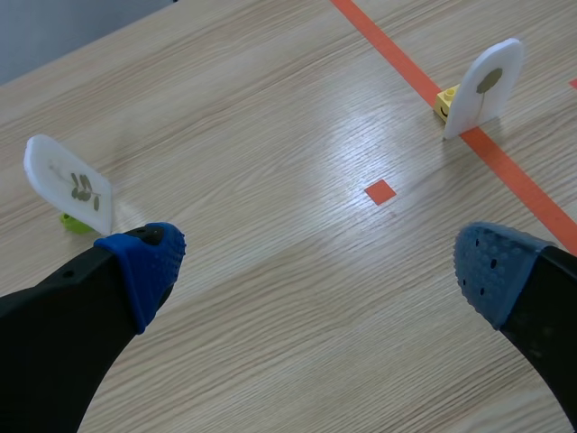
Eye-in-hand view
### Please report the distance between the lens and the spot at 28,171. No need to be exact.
In this image, the depth of the spot at 28,171 is roughly 27 cm.

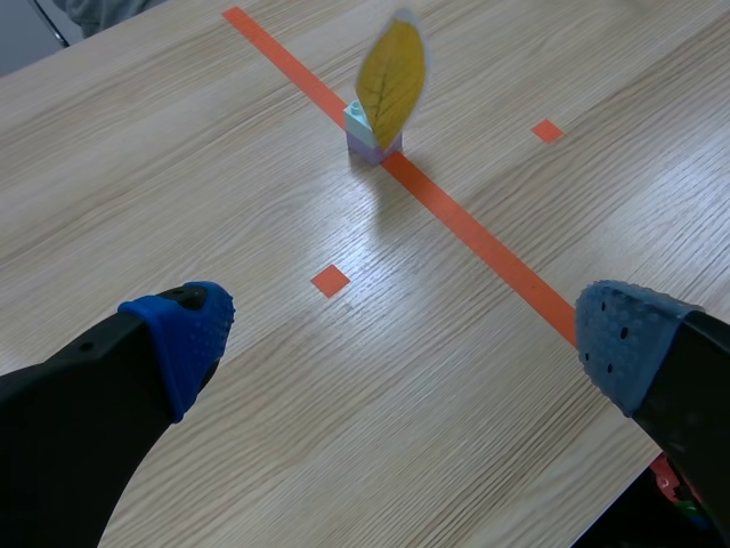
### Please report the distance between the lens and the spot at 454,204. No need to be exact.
In this image, the depth of the spot at 454,204 is roughly 33 cm.

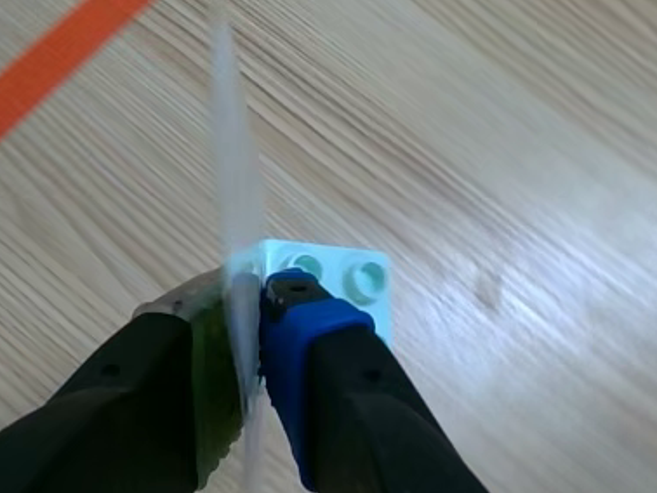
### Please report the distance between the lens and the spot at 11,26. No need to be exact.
In this image, the depth of the spot at 11,26 is roughly 27 cm.

